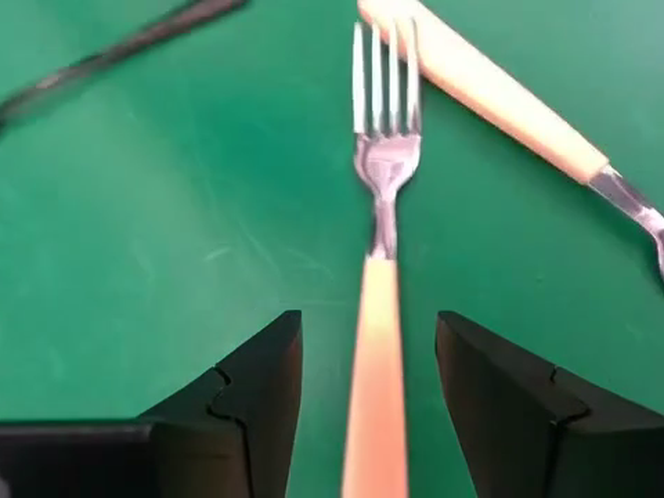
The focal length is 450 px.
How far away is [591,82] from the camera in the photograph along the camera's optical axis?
157mm

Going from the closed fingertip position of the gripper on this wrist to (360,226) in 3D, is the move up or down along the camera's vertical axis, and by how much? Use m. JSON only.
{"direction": "up", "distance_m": 0.028}

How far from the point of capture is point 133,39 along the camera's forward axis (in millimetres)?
208

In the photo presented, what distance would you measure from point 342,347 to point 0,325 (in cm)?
13.7

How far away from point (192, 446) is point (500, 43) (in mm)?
176

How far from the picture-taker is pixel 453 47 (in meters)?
0.156

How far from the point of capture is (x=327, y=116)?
0.171 m

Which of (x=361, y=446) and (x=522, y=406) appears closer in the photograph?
(x=522, y=406)

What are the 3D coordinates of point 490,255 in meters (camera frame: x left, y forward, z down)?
(-0.050, 0.142, 0.002)

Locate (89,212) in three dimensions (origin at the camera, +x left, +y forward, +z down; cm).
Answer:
(10.0, 18.2, -1.5)

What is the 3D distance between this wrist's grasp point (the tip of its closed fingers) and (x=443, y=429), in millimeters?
44

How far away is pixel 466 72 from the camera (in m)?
0.152

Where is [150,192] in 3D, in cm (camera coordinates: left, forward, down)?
(7.3, 17.9, -2.2)

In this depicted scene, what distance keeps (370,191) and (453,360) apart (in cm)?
7.7

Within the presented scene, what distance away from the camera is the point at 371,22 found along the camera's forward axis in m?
0.176

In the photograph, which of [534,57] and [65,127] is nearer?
[534,57]

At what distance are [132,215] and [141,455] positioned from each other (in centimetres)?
15.9

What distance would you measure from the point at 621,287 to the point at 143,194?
172 mm

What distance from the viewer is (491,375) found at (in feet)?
0.251

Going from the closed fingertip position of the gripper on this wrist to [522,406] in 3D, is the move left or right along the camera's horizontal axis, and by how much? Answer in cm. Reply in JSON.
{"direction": "right", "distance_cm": 1.9}

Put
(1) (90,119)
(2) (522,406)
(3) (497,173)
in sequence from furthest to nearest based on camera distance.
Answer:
(1) (90,119) → (3) (497,173) → (2) (522,406)

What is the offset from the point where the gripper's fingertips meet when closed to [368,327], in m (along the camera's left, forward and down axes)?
(-0.002, 0.027, 0.004)

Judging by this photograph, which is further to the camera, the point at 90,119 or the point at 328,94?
the point at 90,119

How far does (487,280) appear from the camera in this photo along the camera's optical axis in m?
0.139

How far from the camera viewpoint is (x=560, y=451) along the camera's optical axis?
0.191ft

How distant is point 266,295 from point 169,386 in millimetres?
45

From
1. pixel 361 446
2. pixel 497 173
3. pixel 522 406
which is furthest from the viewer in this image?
pixel 497 173
